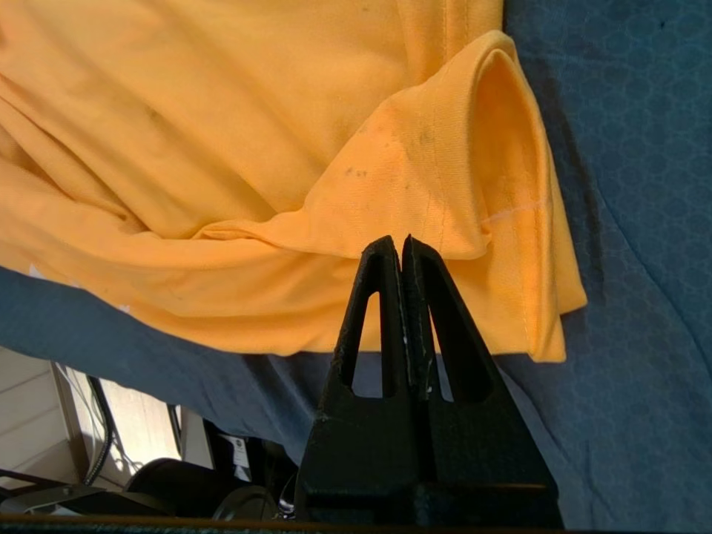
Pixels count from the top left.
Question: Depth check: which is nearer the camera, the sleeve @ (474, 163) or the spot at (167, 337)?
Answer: sleeve @ (474, 163)

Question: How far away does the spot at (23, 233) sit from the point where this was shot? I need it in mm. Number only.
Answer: 279

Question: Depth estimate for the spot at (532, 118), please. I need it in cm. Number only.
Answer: 14.8

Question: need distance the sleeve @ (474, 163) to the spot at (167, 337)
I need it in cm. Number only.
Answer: 23.3

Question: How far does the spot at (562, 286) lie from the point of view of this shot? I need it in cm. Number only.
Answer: 16.2

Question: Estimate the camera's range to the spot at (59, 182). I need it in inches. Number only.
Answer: 10.8

